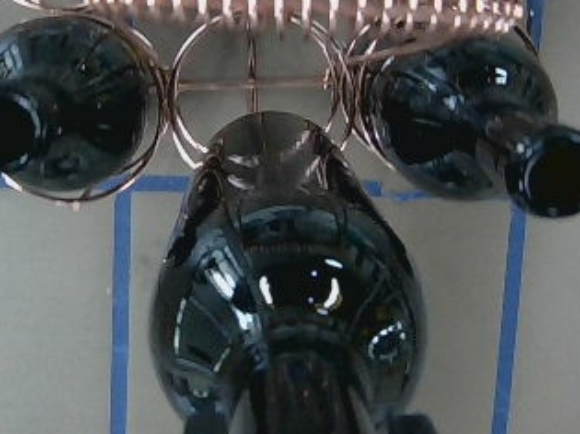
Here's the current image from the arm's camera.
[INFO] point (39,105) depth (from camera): 0.236 m.
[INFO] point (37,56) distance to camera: 0.304 m.
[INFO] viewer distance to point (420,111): 0.333 m.
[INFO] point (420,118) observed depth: 0.333 m.
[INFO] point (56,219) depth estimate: 0.494 m.
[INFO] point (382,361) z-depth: 0.205 m.
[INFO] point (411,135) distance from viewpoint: 0.340 m.
